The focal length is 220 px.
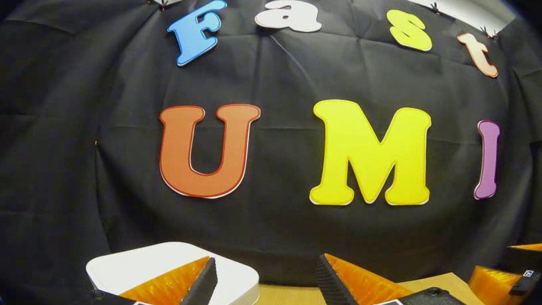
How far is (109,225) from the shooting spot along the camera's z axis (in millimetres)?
536

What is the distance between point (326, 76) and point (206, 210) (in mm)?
540

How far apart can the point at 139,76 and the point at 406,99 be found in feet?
2.894

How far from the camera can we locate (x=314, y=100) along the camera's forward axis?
0.547 meters

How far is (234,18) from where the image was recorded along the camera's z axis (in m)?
0.635

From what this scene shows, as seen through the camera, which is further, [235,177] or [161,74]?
[161,74]

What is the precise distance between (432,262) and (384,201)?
34.9 centimetres

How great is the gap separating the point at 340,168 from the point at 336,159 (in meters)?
0.026

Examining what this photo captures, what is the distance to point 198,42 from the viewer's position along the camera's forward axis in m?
0.627

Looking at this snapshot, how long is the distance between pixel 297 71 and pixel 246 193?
16.15 inches

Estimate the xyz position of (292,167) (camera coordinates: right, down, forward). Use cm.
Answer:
(5.3, 4.1, 52.6)

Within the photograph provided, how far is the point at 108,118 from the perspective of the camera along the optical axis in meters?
0.577

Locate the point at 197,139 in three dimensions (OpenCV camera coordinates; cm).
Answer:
(-20.5, -4.5, 56.6)

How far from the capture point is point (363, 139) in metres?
0.507

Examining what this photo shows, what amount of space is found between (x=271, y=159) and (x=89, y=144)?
622 mm

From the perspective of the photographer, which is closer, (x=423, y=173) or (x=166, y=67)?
(x=423, y=173)

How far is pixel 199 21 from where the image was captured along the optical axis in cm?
64.4

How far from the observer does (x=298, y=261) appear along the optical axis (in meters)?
0.491

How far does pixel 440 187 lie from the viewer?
0.463 meters

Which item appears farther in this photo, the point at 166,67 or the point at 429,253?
the point at 166,67

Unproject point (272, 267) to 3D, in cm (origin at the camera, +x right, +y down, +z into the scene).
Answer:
(0.6, 35.4, 50.0)
